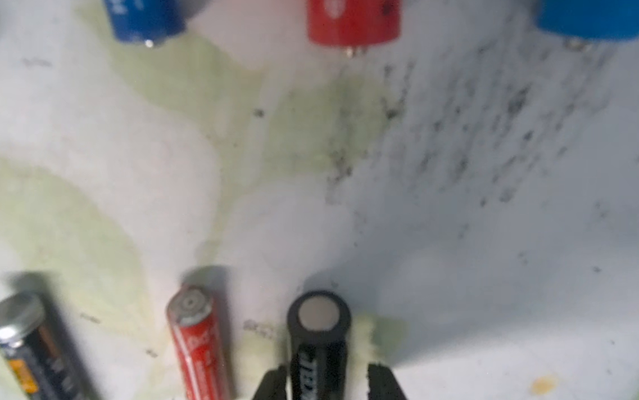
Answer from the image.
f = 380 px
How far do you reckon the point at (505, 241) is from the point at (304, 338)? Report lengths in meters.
About 0.047 meters
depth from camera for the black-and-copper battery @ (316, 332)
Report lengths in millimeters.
About 80 millimeters
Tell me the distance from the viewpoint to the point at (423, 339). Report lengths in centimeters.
About 9.9 centimeters
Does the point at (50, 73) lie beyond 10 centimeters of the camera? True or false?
False
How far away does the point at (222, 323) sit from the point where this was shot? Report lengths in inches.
About 3.7 inches
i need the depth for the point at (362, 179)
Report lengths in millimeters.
About 74 millimeters
